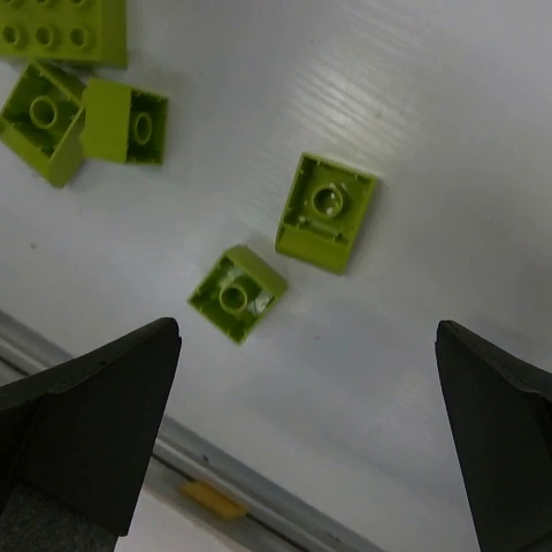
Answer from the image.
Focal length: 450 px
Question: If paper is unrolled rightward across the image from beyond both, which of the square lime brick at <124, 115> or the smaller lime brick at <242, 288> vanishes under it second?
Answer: The smaller lime brick

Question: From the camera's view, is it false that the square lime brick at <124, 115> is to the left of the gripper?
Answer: No

